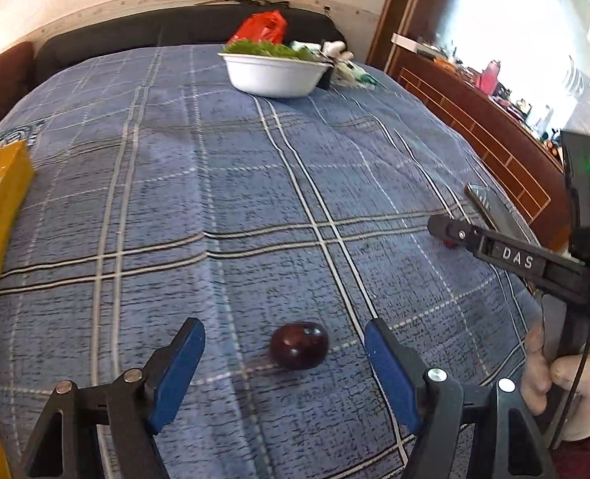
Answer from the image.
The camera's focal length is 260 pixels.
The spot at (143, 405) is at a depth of 2.2 inches.
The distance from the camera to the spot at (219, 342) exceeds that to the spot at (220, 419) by 1.0 inches.
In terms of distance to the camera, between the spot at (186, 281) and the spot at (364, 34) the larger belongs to the spot at (364, 34).
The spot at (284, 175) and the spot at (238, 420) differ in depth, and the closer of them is the spot at (238, 420).
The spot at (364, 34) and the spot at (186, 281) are 74.5 inches apart.
